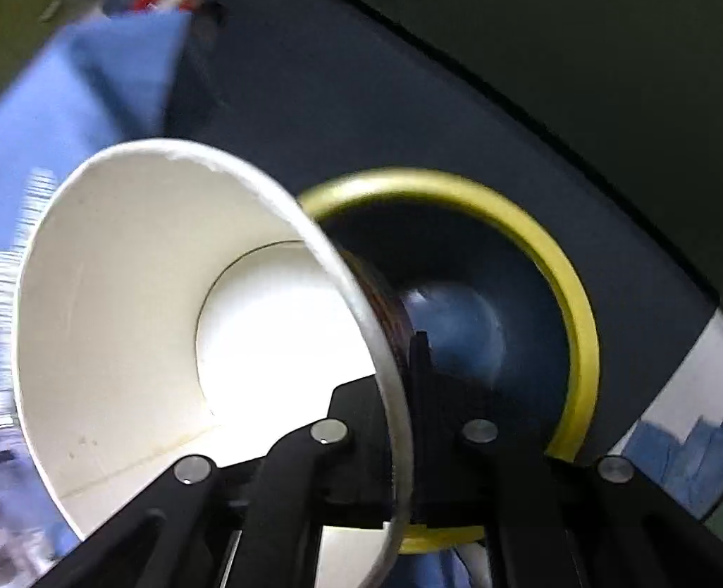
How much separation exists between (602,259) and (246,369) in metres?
0.87

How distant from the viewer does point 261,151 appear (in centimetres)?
102.6

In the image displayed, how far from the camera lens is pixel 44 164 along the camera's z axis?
0.26m

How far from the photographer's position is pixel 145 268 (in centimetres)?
15.7

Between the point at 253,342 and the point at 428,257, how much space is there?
144 mm

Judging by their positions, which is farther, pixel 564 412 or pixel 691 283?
pixel 691 283

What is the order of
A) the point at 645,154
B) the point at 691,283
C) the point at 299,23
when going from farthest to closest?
the point at 299,23 > the point at 691,283 > the point at 645,154

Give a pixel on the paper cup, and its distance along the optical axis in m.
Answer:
[156,326], 0.174 m

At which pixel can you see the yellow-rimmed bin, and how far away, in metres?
(573, 314), 0.221 metres

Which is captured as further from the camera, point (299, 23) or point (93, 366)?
point (299, 23)

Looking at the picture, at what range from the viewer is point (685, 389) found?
76.9cm

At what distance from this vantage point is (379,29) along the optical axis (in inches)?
38.25

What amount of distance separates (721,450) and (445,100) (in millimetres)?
1103

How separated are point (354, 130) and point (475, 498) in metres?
1.00

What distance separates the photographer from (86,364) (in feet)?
0.50

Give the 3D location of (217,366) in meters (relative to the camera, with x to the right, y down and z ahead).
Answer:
(-0.066, 0.034, 0.190)

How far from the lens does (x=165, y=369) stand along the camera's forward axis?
18.1 centimetres

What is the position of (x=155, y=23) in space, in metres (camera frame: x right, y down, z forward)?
(-0.202, -0.243, 0.315)

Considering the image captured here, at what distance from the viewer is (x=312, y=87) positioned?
1006mm
